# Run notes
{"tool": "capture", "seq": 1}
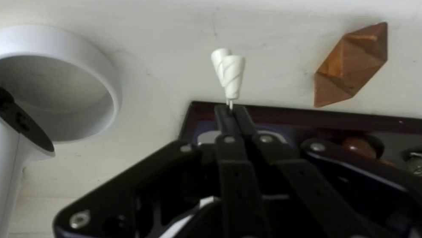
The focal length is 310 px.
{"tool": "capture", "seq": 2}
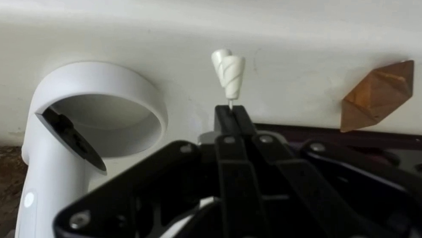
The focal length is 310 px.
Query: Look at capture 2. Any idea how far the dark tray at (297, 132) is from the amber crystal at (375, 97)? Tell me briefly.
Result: Around 7.0 cm, point to point.
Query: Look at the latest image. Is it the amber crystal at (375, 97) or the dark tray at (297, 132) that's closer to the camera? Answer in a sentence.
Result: The amber crystal is nearer.
